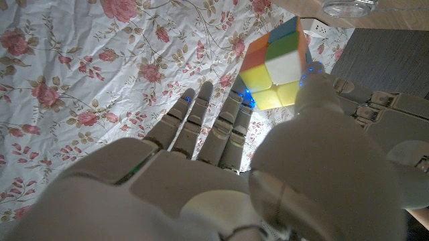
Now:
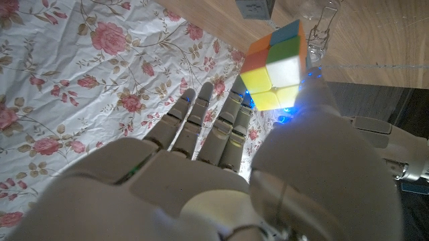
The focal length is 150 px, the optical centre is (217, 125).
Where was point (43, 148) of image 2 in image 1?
[85, 120]
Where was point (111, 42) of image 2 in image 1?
[122, 7]
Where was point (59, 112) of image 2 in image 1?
[90, 87]
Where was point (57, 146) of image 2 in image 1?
[96, 118]
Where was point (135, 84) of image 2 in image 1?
[152, 53]
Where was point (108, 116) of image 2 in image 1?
[132, 88]
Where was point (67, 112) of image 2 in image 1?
[96, 87]
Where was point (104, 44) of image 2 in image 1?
[115, 11]
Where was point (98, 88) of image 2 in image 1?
[118, 61]
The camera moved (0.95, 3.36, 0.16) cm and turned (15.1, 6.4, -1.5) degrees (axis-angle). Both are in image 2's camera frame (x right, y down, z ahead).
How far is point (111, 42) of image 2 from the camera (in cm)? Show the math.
In image 1: (122, 7)
Lens distortion: small, but non-square pixels can throw off triangulation
Depth by eye ~ 43.2 cm
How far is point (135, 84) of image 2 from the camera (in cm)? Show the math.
In image 1: (152, 53)
Lens distortion: small, but non-square pixels can throw off triangulation
Depth by eye ~ 49.2 cm
